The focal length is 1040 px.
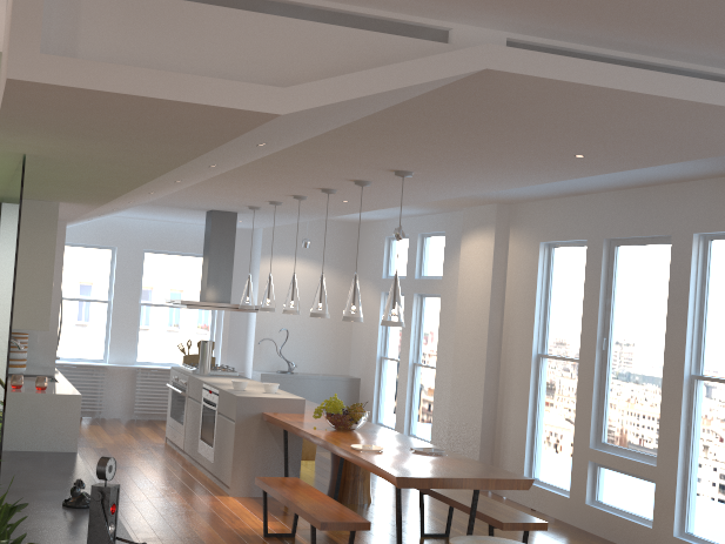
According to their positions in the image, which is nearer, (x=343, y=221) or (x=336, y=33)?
(x=336, y=33)

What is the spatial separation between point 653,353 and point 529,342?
1672 mm

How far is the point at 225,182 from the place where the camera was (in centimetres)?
805

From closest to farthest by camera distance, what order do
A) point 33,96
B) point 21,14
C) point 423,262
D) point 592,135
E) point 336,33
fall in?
point 21,14 → point 33,96 → point 336,33 → point 592,135 → point 423,262

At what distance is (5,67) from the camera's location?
3424 millimetres

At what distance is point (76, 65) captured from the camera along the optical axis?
3.20m

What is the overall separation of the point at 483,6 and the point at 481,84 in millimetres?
431

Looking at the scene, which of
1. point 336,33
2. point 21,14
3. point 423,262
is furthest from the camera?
point 423,262

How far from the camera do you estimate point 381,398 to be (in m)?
12.7

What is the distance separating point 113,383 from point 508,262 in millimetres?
5666

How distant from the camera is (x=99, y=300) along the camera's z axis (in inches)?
513

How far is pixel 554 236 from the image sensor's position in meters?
9.16

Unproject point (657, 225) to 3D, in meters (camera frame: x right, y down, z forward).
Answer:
(2.18, -0.35, 7.83)

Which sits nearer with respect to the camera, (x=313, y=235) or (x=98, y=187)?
(x=98, y=187)

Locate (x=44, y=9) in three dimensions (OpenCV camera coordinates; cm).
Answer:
(-102, -84, 329)

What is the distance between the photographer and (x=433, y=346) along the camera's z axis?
454 inches

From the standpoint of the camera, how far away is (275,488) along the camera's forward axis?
6.98m

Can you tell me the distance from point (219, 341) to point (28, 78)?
34.3 feet

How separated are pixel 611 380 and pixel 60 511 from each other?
4.49m

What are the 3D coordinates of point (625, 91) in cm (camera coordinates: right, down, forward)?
(98, -67, 393)

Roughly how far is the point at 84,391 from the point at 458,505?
702cm

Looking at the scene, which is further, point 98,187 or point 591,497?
point 591,497

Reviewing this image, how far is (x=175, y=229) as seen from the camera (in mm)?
13266
